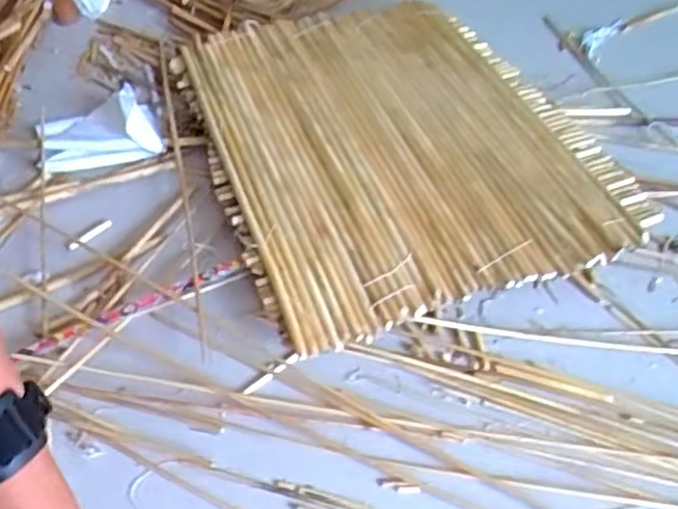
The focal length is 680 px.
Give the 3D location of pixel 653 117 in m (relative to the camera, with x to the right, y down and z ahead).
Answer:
(0.418, -0.181, 0.904)

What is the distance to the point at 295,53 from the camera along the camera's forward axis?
0.86 metres

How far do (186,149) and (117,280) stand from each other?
0.19m

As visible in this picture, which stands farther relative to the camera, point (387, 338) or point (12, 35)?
point (12, 35)

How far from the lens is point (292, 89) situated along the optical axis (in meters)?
0.83

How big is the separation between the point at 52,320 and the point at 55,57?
43.7 centimetres

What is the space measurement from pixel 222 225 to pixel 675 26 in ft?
2.46

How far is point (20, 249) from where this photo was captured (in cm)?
74.0

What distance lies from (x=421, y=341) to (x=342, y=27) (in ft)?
1.47

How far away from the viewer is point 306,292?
2.210ft

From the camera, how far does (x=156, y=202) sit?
786 mm

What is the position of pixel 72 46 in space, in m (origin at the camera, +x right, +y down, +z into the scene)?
(-0.370, -0.288, 0.943)

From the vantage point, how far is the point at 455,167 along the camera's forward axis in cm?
79.2

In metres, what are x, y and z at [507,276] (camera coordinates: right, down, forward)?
(0.172, 0.023, 0.701)

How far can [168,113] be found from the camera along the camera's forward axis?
0.87m

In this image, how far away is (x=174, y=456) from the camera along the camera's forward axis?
0.62 meters

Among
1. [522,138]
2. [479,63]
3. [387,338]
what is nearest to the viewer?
[387,338]

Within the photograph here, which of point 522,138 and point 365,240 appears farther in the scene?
point 522,138

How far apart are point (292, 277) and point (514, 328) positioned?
0.24m

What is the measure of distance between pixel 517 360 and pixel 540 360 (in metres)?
0.02

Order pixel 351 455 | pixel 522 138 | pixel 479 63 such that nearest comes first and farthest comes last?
pixel 351 455, pixel 522 138, pixel 479 63

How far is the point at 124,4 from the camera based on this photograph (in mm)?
998
